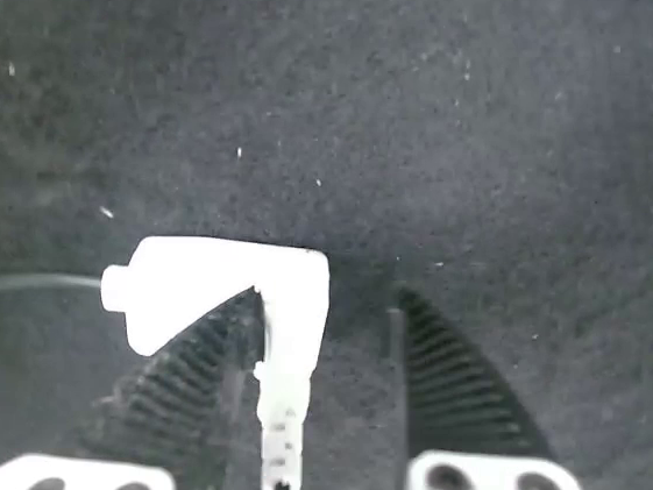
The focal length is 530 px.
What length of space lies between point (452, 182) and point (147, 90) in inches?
2.88

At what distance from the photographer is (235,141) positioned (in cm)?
12.2

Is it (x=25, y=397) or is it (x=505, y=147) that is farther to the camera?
(x=25, y=397)

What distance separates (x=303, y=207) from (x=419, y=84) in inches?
1.58

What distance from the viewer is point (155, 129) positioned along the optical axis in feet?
0.40

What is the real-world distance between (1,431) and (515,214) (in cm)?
18.5

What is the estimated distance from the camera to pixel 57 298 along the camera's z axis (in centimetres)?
15.0

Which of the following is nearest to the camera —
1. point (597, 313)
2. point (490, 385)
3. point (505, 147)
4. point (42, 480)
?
point (42, 480)

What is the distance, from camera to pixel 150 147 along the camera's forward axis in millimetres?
124

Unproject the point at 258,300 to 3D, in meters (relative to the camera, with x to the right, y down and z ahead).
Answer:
(-0.016, 0.013, 0.126)

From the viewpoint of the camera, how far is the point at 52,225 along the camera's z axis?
0.14 meters

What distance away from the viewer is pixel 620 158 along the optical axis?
0.12 m

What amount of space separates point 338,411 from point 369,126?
0.318 ft

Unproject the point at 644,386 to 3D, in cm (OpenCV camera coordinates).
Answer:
(9.4, 4.2, 16.1)

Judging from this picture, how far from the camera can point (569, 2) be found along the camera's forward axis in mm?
104

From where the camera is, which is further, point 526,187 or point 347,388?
point 347,388

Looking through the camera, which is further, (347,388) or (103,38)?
(347,388)

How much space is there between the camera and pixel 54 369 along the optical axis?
0.17 meters

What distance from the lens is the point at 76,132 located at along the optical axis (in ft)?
0.40

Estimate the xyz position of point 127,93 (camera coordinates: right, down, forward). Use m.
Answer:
(-0.044, -0.034, 0.116)

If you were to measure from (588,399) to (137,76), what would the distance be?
0.16 meters

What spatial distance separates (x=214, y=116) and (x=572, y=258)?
95 mm

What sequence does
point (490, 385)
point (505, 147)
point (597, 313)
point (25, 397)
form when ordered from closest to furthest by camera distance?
point (490, 385) → point (505, 147) → point (597, 313) → point (25, 397)
